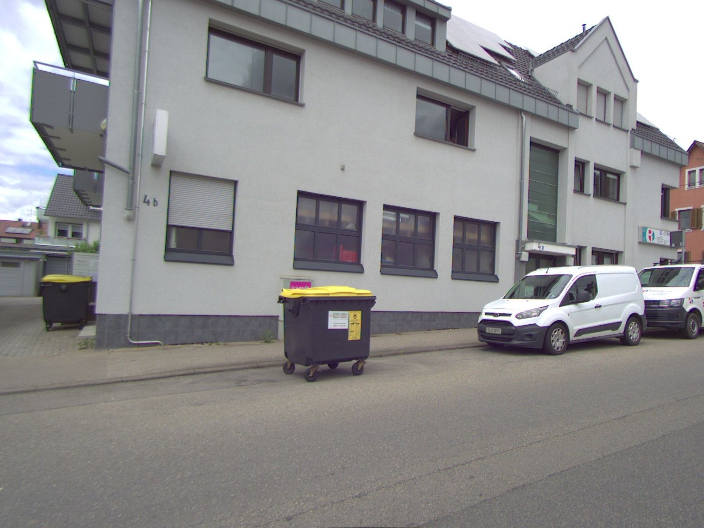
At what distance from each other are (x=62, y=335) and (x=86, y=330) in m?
0.48

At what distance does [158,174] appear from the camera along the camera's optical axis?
29.6 feet

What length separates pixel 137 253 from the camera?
8.85 meters

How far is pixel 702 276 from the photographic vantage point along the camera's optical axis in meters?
11.4

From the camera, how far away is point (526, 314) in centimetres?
836

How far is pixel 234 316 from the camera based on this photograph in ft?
31.8

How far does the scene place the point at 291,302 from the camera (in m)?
6.45

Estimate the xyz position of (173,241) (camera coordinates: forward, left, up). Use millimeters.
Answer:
(9361, 3760, 453)

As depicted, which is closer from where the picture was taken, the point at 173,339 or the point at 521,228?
the point at 173,339

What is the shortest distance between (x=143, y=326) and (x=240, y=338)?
193 centimetres

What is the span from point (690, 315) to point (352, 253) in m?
9.02

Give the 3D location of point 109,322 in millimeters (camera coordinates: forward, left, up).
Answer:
(8620, 4660, -1091)

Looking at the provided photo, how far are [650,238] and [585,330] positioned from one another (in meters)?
11.1

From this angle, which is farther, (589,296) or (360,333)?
(589,296)

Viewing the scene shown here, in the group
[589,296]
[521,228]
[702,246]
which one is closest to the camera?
[589,296]

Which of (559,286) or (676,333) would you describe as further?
(676,333)

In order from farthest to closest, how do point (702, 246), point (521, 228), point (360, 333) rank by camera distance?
point (702, 246), point (521, 228), point (360, 333)

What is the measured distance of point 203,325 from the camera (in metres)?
9.44

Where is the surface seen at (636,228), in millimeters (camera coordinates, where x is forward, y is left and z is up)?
(16806, -11440, 1370)

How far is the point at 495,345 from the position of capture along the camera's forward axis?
9.43m

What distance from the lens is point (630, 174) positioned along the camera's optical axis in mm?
16757

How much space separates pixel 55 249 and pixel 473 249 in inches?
1411

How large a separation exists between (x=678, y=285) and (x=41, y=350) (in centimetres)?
1442
